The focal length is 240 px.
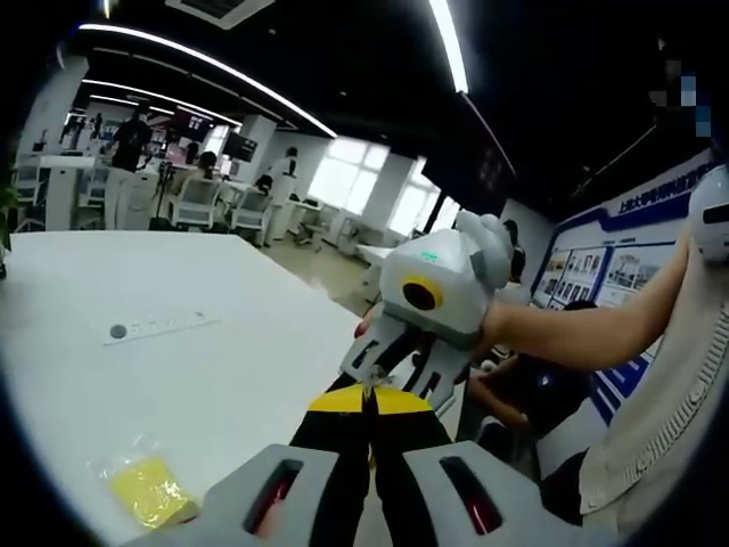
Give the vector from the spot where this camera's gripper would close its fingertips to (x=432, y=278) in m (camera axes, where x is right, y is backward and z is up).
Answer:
(0.038, -0.007, 0.048)

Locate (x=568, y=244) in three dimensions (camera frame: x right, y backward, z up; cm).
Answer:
(292.7, -262.5, 43.5)

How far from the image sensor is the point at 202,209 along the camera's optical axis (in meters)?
2.082

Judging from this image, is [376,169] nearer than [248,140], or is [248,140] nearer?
[248,140]

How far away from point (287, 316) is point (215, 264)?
0.338 m

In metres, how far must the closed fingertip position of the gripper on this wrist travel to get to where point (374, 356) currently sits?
0.047

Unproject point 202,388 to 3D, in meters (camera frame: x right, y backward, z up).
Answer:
(-0.272, -0.291, -0.185)

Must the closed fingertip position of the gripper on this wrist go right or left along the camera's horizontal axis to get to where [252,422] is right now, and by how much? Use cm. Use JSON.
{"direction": "left", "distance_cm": 17.7}

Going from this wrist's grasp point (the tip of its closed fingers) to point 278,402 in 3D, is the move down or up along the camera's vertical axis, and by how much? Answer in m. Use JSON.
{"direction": "down", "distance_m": 0.170}

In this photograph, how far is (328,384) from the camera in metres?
0.451

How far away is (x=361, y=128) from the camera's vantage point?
4336mm

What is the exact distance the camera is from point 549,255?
334.9cm

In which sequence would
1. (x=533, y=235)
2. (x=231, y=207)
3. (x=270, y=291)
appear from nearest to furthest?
(x=270, y=291), (x=231, y=207), (x=533, y=235)

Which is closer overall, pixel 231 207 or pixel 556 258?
pixel 231 207

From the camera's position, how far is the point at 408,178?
479.8cm

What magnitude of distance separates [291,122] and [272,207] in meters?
3.690

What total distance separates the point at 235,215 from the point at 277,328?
2.537m

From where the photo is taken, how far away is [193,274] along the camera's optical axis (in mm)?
580

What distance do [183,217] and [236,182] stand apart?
4.494ft

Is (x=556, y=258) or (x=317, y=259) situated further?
(x=317, y=259)

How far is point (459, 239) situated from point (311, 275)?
3290 mm

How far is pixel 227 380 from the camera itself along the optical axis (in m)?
0.338

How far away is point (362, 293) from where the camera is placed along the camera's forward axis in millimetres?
3487

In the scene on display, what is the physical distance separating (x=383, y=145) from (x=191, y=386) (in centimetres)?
564.5

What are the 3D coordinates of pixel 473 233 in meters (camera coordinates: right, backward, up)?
(0.067, -0.143, 0.026)

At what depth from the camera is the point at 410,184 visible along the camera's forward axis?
15.760ft

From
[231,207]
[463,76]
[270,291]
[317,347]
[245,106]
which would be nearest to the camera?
[317,347]
